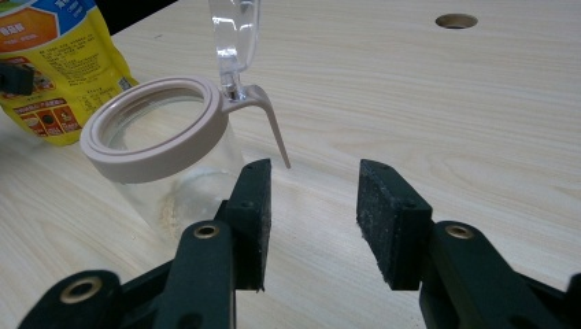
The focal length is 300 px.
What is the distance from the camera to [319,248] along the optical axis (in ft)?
0.640

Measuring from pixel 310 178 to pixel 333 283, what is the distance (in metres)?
0.085

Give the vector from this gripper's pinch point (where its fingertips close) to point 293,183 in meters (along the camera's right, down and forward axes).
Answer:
(-0.005, 0.006, 0.125)

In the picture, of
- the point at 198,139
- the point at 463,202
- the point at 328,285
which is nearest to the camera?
the point at 198,139

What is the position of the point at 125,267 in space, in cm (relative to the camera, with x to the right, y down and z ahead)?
(-11.4, 7.2, 20.6)

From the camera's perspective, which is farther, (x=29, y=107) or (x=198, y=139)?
(x=29, y=107)

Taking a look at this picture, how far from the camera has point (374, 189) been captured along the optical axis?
0.089 metres

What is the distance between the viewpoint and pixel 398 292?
16.9cm

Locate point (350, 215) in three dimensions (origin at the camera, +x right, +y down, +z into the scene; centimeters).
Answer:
(4.3, 3.5, 20.9)

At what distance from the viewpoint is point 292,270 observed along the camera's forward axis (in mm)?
188

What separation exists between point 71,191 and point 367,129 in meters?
0.274

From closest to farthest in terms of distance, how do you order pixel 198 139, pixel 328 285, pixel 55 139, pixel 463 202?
pixel 198 139, pixel 328 285, pixel 463 202, pixel 55 139

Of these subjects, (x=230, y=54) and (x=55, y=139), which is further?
(x=55, y=139)

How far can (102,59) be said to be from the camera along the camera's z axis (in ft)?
0.955

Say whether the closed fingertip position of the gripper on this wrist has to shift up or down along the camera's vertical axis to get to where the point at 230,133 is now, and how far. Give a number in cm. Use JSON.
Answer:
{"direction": "up", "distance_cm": 2.8}

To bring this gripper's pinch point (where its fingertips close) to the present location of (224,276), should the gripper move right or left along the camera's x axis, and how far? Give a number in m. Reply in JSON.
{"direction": "left", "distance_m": 0.022}

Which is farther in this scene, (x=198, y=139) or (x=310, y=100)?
(x=310, y=100)

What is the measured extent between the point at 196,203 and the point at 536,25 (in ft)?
1.422

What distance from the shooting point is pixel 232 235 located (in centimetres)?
7.4

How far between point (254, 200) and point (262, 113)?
0.236 meters

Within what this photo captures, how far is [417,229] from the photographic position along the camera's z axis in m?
0.074

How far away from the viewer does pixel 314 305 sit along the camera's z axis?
17.1cm

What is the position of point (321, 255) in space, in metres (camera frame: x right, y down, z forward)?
(0.021, 0.058, 0.191)

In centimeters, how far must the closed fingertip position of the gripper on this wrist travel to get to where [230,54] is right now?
8.9

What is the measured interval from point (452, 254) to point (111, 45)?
34.8 centimetres

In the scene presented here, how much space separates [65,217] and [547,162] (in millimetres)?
381

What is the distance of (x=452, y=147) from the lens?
23.9cm
